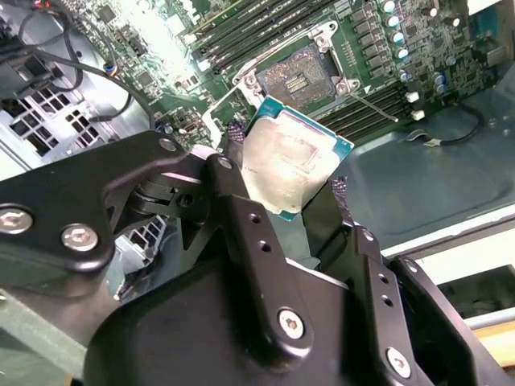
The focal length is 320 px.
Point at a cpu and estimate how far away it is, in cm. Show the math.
Pixel: (294, 157)
Edges: (246, 138), (322, 183)
Size in the image = √((322 - 246)² + (183 - 138)²) = 88 px
Real size ≈ 4.1 cm
Depth = focal length × real size / size in the image = 320 × 4.1 / 88 = 14.9 cm
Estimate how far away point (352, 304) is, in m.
0.086
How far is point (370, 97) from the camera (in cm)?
30.0
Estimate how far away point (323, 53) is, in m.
0.278
